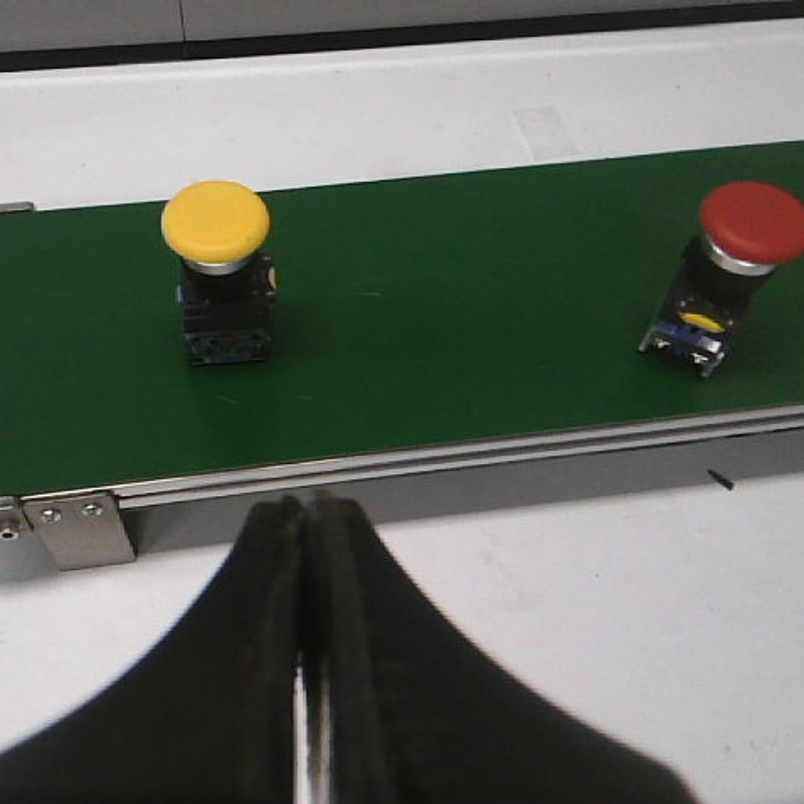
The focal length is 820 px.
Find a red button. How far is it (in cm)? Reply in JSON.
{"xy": [752, 219], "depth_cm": 29.3}
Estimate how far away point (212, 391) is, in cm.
33.8
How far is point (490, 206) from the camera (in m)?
0.397
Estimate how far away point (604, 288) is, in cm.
36.9
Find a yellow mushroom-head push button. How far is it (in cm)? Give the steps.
Pixel: (214, 222)
Endpoints: (180, 274), (272, 268)
Size in the image = √((272 − 180)² + (274 − 268)²) = 92 px
Real size ≈ 3.5 cm
Depth = focal length × real size / size in the image = 820 × 3.5 / 92 = 31.2 cm
